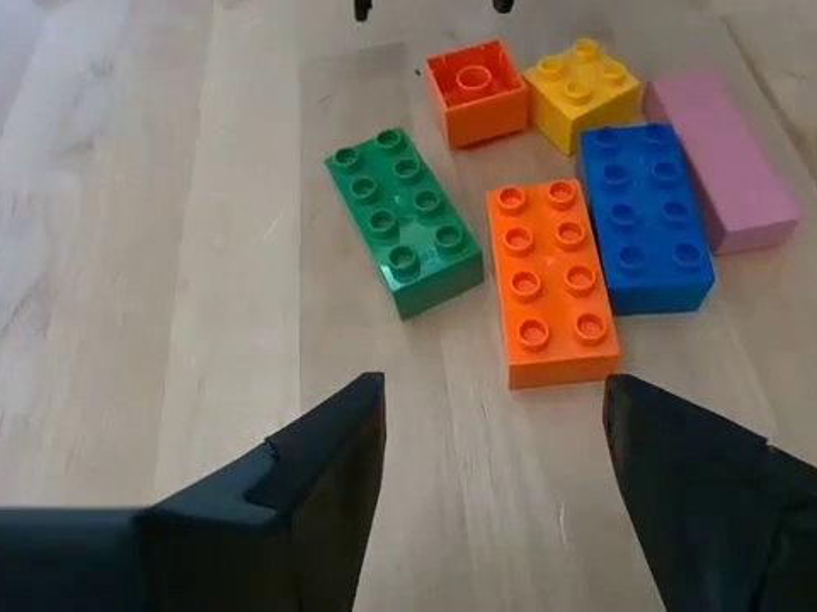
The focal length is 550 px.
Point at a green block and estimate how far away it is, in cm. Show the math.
Position in the image: (428, 255)
Edges: (364, 239), (447, 198)
Span in pixels = sqrt((447 - 364)^2 + (239 - 198)^2) = 93 px
Real span ≈ 3.0 cm
Depth = focal length * real span / span in pixels = 550 * 3.0 / 93 = 17.7 cm
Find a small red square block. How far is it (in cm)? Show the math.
Position in the image: (477, 84)
Edges: (467, 48), (492, 136)
Span in pixels = sqrt((492 - 467)^2 + (136 - 48)^2) = 91 px
Real span ≈ 3.7 cm
Depth = focal length * real span / span in pixels = 550 * 3.7 / 91 = 22.4 cm
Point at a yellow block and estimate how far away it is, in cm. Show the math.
Position in the image: (586, 90)
Edges: (532, 120), (626, 69)
Span in pixels = sqrt((626 - 532)^2 + (120 - 69)^2) = 107 px
Real span ≈ 3.8 cm
Depth = focal length * real span / span in pixels = 550 * 3.8 / 107 = 19.5 cm
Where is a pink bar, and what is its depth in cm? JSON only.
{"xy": [749, 206], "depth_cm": 17.7}
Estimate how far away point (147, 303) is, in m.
0.200
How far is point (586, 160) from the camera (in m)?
0.186
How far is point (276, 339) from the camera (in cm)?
18.8
